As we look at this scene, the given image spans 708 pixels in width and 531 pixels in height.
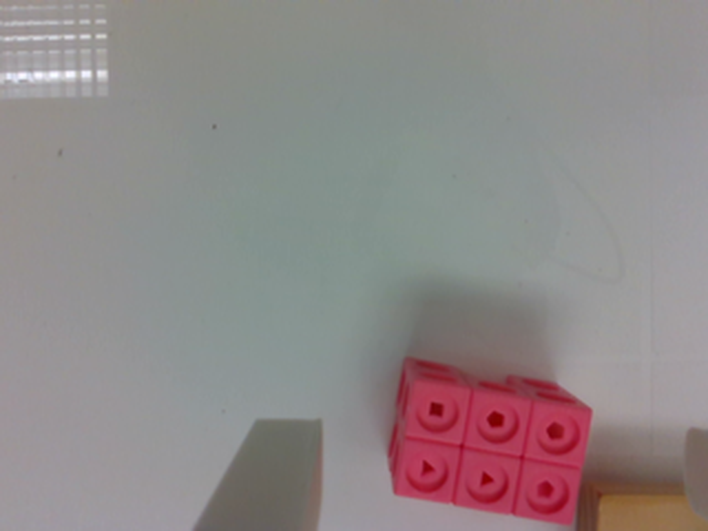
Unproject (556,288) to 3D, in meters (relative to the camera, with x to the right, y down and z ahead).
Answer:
(0.075, 0.009, 0.256)

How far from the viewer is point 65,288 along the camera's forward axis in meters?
0.256

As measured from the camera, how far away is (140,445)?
258 millimetres

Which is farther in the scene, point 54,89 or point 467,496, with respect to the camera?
point 54,89

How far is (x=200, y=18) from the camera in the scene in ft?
0.828

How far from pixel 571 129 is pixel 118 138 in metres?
0.169

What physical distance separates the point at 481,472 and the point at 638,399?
0.076 m

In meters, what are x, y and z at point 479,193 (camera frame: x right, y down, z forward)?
(0.046, -0.026, 0.255)

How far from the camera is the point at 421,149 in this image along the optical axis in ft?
0.833

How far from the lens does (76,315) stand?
256 mm

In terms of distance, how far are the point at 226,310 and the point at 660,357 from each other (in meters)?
0.164

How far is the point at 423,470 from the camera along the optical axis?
0.224 m

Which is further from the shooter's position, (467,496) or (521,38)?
(521,38)

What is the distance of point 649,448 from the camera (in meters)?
0.258

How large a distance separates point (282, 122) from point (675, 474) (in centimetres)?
19.9

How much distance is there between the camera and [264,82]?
0.253 m

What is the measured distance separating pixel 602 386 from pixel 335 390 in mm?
101

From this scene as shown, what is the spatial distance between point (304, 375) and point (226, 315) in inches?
1.46

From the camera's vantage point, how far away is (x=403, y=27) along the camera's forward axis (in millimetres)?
252

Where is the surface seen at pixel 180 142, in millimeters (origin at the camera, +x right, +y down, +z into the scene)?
(-65, -45, 254)

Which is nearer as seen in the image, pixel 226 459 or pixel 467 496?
pixel 467 496
